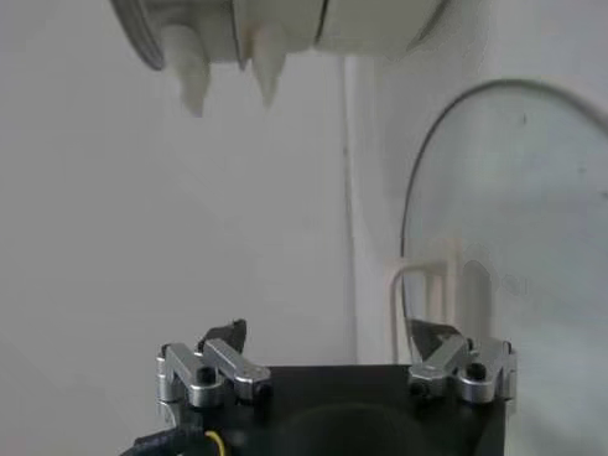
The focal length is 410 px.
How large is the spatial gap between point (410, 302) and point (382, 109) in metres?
0.21

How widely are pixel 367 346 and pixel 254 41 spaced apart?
0.44m

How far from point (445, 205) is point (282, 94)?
1.232ft

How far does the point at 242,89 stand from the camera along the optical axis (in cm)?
60.0

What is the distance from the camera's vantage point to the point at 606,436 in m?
0.17

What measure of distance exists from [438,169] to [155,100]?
1.459 ft

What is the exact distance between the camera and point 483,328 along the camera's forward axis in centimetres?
26.5

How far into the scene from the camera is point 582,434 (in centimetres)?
18.5

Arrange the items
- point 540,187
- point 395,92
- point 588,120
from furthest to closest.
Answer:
point 395,92 → point 540,187 → point 588,120

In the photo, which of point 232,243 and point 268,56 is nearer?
point 268,56

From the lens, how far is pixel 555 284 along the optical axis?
7.75 inches

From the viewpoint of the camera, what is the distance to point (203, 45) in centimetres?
28.5

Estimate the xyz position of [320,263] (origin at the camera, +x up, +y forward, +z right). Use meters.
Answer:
(-0.056, 0.640, 0.025)

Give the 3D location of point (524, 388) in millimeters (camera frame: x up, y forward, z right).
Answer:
(-90, 224, 124)

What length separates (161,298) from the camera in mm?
624

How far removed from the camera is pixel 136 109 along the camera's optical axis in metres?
0.59

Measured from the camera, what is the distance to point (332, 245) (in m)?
0.64

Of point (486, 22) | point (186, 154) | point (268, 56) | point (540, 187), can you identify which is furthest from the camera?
point (186, 154)

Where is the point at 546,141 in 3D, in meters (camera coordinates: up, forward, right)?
(0.042, 0.197, 0.119)

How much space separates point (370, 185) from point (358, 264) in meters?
0.14

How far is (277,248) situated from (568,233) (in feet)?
1.56

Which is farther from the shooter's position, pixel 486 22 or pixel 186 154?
pixel 186 154

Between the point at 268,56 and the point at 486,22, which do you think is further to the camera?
the point at 268,56
